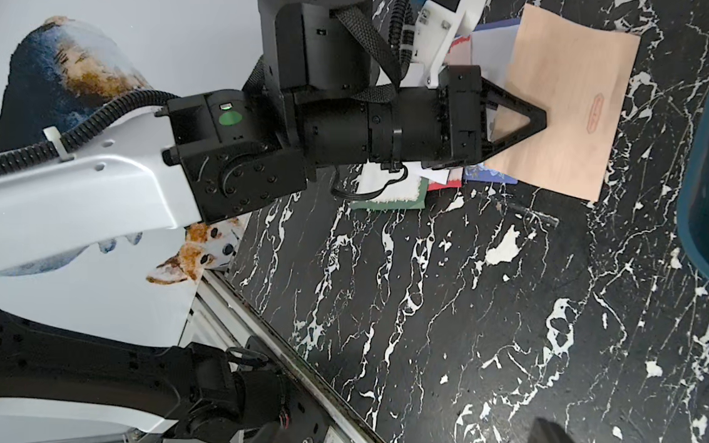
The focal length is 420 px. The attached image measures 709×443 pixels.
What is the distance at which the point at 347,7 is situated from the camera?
0.248 meters

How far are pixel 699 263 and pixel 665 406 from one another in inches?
4.34

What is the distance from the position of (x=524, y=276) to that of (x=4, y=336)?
1.322 feet

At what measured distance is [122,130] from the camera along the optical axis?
0.289m

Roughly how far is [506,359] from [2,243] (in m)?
0.359

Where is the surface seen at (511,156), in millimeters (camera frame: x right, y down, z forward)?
(152, -58, 385)

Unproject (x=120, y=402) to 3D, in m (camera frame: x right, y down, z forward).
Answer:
(-0.196, 0.144, 0.398)

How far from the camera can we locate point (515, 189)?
1.271 ft

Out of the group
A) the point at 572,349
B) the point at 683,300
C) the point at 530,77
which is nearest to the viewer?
the point at 683,300

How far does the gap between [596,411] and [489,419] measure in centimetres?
9.3

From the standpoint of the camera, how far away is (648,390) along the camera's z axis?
0.278 meters

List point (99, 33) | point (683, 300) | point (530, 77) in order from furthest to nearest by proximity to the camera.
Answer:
point (99, 33), point (530, 77), point (683, 300)

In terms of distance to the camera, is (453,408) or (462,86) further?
(453,408)

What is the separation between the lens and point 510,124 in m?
0.341

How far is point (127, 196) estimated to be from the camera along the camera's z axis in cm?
27.3

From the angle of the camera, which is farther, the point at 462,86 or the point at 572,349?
the point at 572,349

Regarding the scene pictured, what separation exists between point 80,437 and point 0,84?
51.7cm

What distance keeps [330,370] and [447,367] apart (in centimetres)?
17.3

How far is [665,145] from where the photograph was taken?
0.297 meters

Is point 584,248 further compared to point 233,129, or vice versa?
point 584,248

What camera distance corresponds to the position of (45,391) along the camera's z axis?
0.354 m

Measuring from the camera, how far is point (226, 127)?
11.11 inches

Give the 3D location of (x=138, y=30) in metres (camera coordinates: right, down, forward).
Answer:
(-0.304, -0.258, 0.645)
